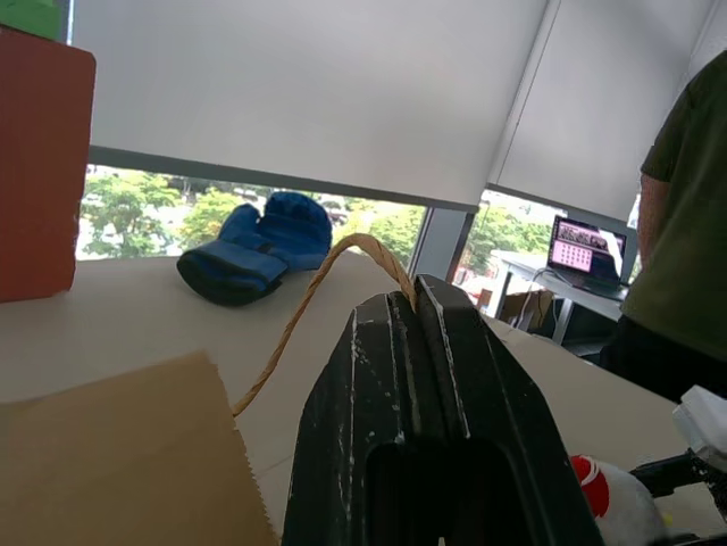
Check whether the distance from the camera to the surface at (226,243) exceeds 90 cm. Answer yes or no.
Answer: No
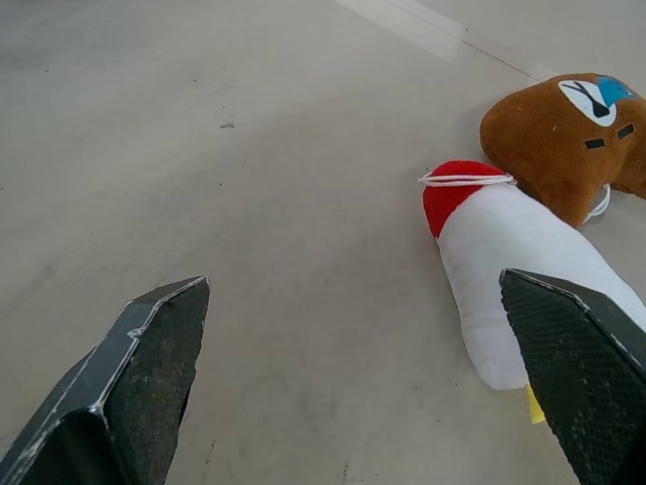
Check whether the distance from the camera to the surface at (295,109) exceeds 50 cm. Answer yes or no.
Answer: No
